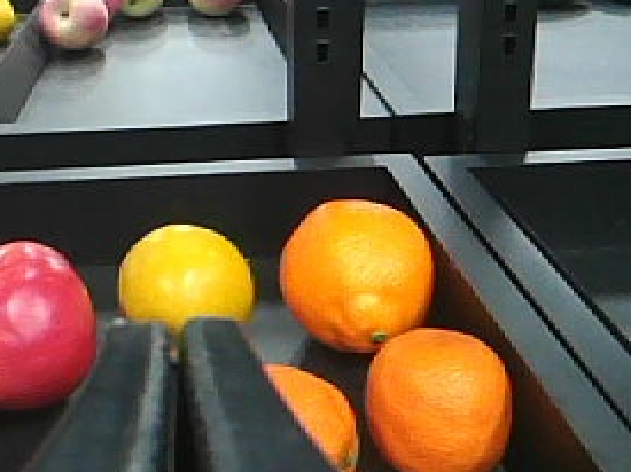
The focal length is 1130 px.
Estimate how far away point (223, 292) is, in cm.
66.3
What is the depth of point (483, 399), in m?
0.55
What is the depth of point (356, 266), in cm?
65.3
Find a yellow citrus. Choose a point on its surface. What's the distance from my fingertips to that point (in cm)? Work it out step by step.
Where the fingertips would meet: at (168, 407), depth ~ 12.0 cm
Yellow citrus: at (187, 278), depth ~ 65.5 cm
Forward = object depth - fingertip depth = 65.5 - 12.0 = 53.5 cm
Right of the fingertips ~ 1.1 cm
Down from the fingertips ~ 5.9 cm
Distance = sqrt(forward**2 + right**2 + down**2) = sqrt(53.5**2 + 1.1**2 + 5.9**2) = 53.8 cm
